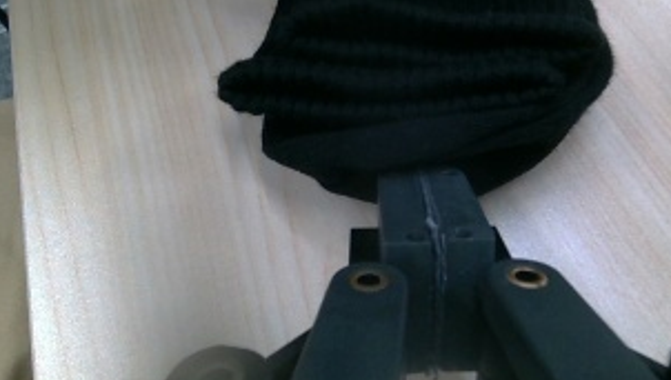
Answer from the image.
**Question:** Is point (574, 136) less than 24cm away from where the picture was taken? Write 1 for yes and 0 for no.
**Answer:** 1

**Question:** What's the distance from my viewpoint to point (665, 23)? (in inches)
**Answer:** 5.0in

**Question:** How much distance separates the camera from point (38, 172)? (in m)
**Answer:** 0.139m

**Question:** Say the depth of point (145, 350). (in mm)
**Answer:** 113mm

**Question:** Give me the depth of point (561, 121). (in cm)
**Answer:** 9.2cm

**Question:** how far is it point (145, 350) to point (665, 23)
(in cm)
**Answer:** 16.1cm

